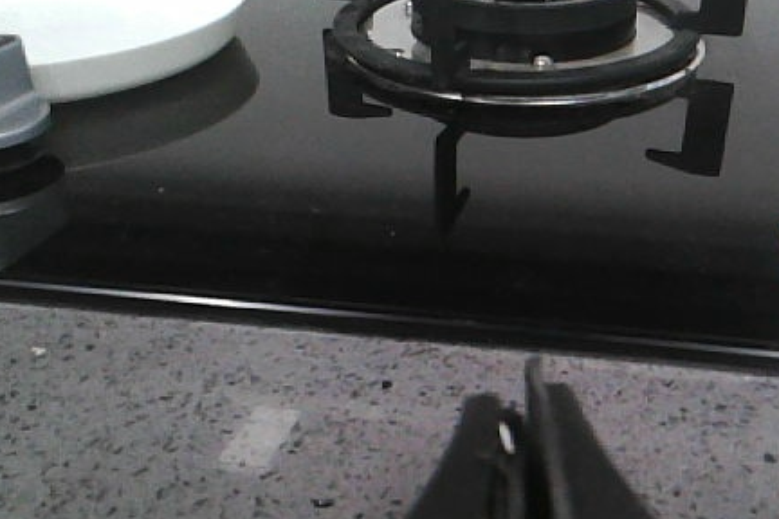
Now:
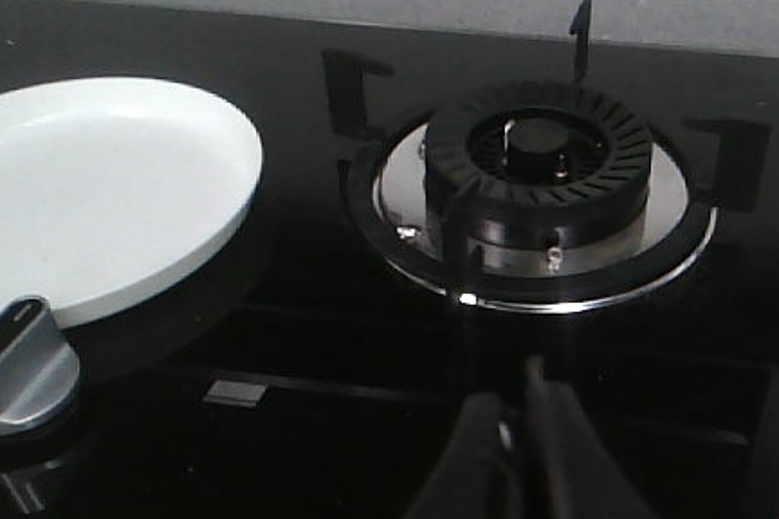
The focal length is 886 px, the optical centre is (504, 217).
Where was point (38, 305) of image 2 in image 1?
[10, 38]
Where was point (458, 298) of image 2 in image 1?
[444, 95]
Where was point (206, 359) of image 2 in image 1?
[181, 129]
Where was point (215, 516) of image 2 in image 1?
[183, 220]
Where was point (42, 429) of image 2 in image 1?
[2, 159]
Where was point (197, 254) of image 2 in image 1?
[177, 46]
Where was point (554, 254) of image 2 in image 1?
[542, 61]
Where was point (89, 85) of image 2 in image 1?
out of view
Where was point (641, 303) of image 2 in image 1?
[630, 100]
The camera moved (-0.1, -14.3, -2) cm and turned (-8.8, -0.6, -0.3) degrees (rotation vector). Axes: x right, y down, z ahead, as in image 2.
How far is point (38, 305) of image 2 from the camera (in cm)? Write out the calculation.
Match in image 1: (10, 38)
Lens distortion: small
With the camera's turn undone = (10, 38) rotated by (8.8, 0.6, 0.3) degrees = (2, -111)
Shift in y = -111 - 305 = -416 px
Pixels from centre = -111 - 217 = -328 px
Depth = (focal length * move down - pixels from centre * move ahead) / shift = (886 * (-14.3) - (-328) * (-2)) / (-416) = (-12669.8 - 656) / (-416) = -13325.8 / (-416) = 32.0 cm
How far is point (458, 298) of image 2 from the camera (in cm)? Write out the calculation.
Match in image 1: (444, 95)
Lens distortion: small
With the camera's turn undone = (444, 95) rotated by (8.8, 0.6, 0.3) degrees = (452, -48)
Shift in y = -48 - 298 = -346 px
Pixels from centre = -48 - 217 = -265 px
Depth = (focal length * move down - pixels from centre * move ahead) / shift = (886 * (-14.3) - (-265) * (-2)) / (-346) = (-12669.8 - 530) / (-346) = -13199.8 / (-346) = 38.1 cm
